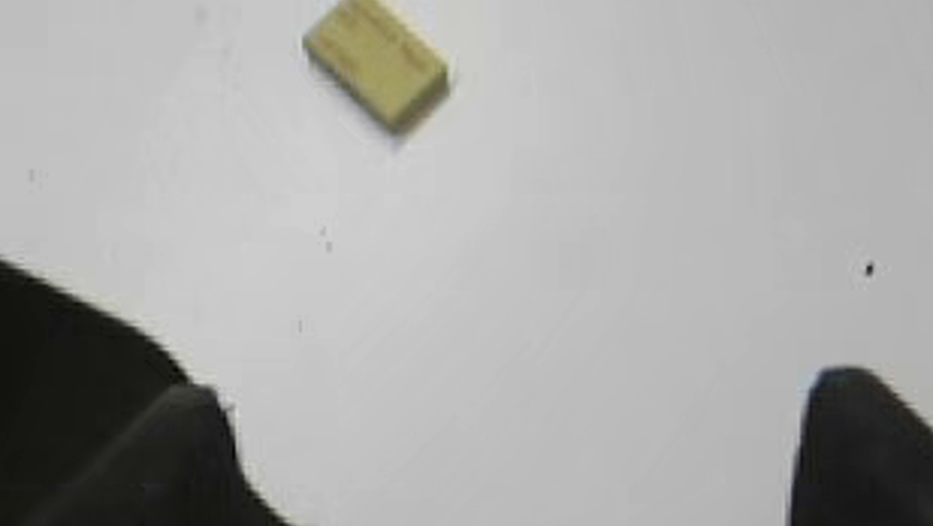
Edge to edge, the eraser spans 0.023 metres.
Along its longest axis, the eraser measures 0.036 metres.
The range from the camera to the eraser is 0.368 metres.
